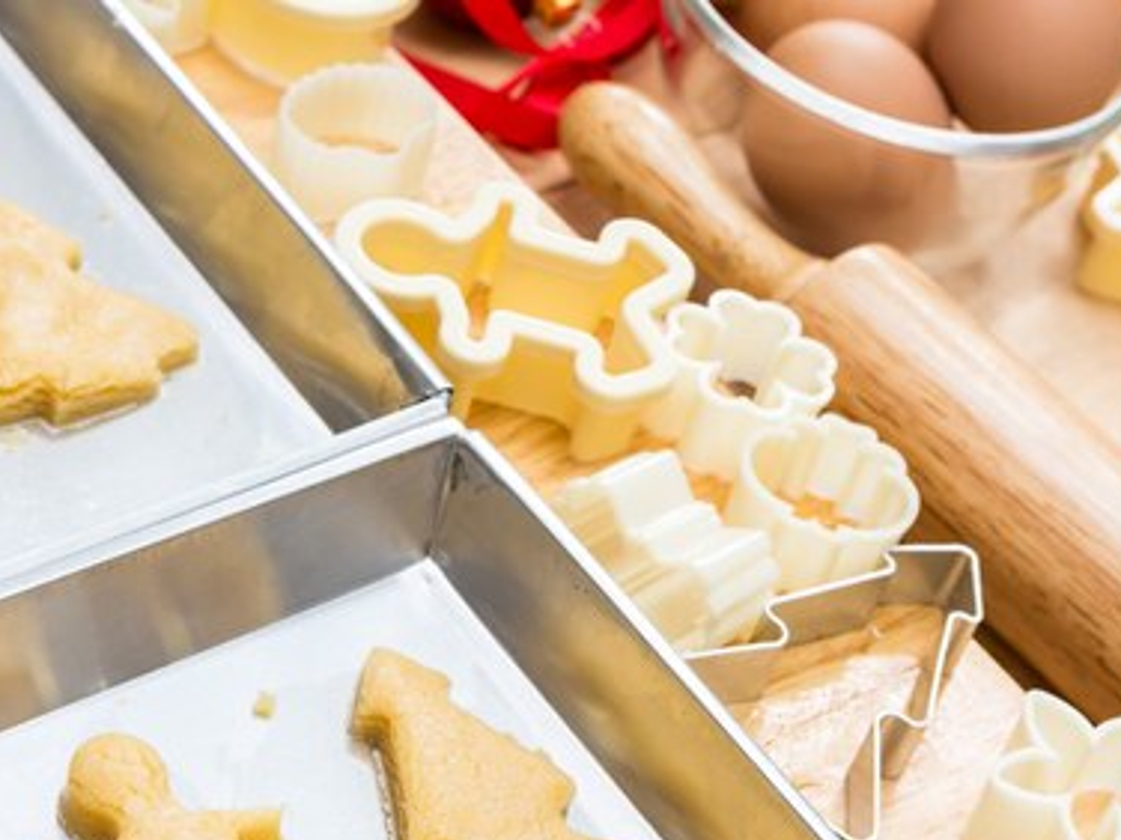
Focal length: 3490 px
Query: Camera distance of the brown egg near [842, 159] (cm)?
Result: 76.6 cm from the camera.
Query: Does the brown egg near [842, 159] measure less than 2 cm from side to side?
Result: no
